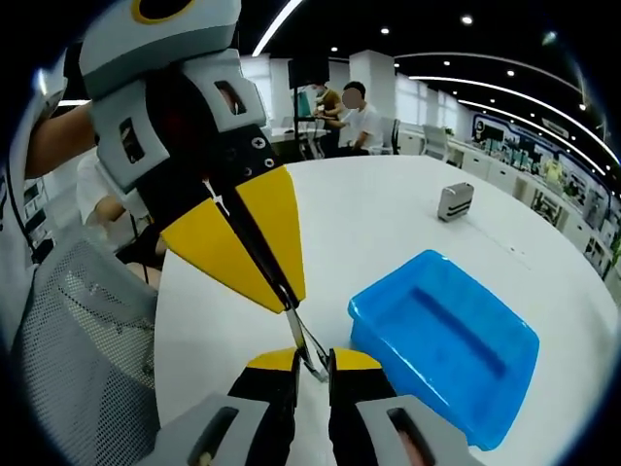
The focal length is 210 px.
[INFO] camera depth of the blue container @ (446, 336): 15.4 centimeters
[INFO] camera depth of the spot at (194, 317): 19.0 centimeters
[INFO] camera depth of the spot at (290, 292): 7.3 centimeters
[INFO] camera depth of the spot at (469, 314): 15.0 centimeters
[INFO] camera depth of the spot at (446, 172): 67.2 centimeters
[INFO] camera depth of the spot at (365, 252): 27.7 centimeters
